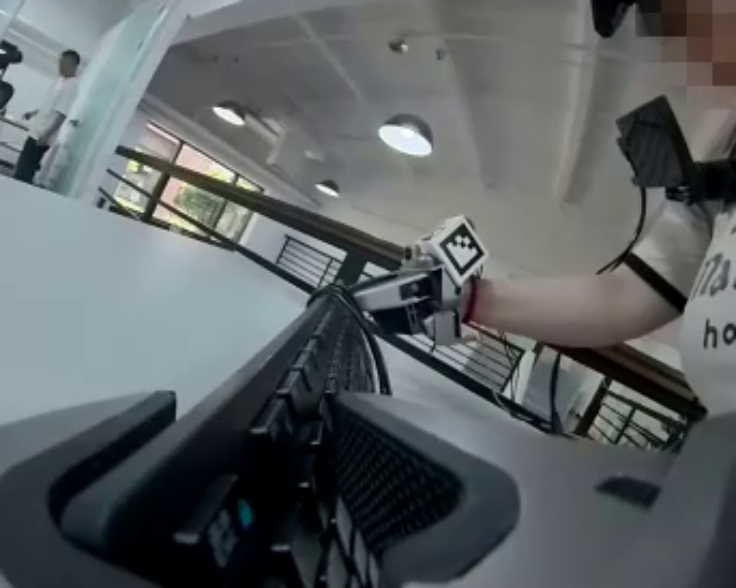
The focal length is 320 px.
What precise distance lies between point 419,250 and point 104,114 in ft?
7.947

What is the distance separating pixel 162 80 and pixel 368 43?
127.13 inches

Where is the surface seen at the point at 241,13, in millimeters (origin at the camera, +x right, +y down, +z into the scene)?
(-693, -1835, 1537)

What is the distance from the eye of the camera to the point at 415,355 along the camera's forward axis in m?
0.908

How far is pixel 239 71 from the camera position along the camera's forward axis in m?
4.360

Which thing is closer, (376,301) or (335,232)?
(376,301)

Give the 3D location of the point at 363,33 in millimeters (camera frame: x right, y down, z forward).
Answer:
(153, -2903, 3069)

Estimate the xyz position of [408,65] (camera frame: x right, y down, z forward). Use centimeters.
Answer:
(64.5, -262.8, 340.3)

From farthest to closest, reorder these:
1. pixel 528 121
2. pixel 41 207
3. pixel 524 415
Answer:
1. pixel 528 121
2. pixel 524 415
3. pixel 41 207

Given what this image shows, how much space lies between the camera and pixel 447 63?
3200 millimetres

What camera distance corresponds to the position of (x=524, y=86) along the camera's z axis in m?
3.181

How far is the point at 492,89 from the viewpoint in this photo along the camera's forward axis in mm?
3408

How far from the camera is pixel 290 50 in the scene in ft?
11.762

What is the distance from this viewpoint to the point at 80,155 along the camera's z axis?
5.113ft

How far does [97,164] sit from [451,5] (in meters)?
3.385

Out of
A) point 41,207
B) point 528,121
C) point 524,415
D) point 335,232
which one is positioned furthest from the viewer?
point 528,121

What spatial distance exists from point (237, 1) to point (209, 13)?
0.337 m

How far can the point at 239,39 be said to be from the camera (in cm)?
349.5

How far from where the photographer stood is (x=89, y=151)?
1.510 metres

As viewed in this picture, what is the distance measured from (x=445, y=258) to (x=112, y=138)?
2.372 m

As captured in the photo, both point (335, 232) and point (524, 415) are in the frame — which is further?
point (335, 232)

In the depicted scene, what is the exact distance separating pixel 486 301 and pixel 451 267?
0.328ft

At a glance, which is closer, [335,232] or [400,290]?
[400,290]
